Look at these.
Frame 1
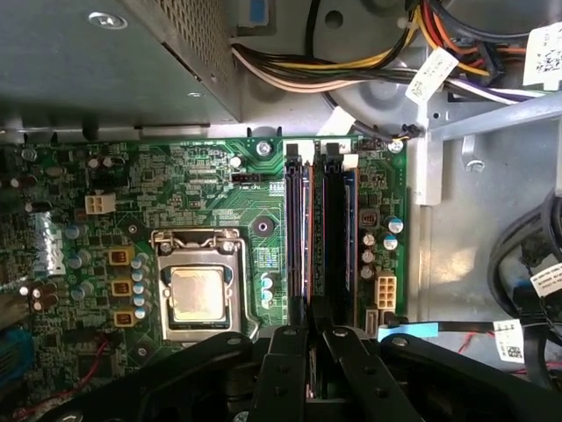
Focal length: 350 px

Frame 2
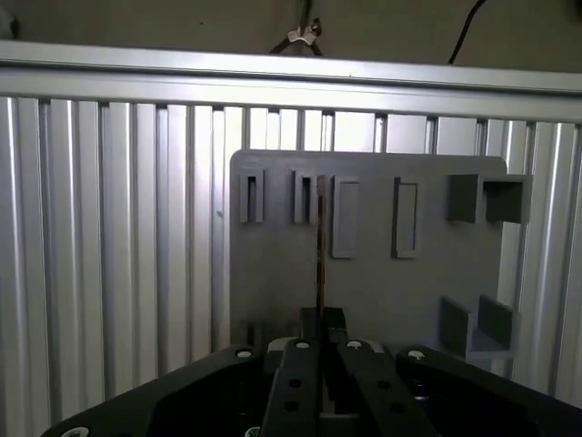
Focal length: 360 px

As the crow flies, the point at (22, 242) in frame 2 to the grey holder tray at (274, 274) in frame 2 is 182 millimeters.
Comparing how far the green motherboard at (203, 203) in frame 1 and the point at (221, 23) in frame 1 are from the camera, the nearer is the point at (221, 23) in frame 1.
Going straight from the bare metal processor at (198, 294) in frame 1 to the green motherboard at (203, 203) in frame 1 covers 52 millimeters.
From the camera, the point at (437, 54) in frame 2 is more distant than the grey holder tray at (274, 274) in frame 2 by 766 millimeters.
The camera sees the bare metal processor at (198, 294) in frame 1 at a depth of 198 millimeters.
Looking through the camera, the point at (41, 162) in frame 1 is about 194 millimeters away.
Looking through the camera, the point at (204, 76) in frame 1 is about 112 millimeters away.
